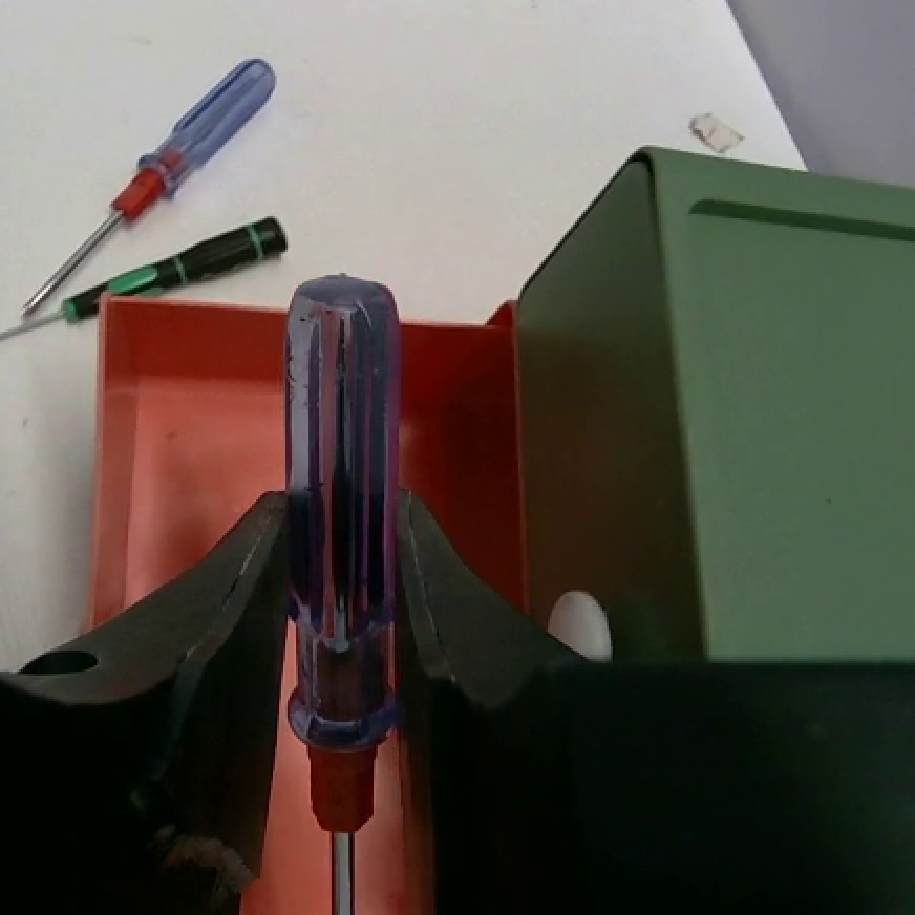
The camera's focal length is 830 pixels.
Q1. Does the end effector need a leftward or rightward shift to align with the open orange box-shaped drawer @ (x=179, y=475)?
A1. Going by the photo, left.

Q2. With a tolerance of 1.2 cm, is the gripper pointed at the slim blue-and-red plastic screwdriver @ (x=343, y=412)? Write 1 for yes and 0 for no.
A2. 0

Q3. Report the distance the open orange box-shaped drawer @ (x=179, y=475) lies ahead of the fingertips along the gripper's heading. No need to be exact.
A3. Approximately 7 cm.

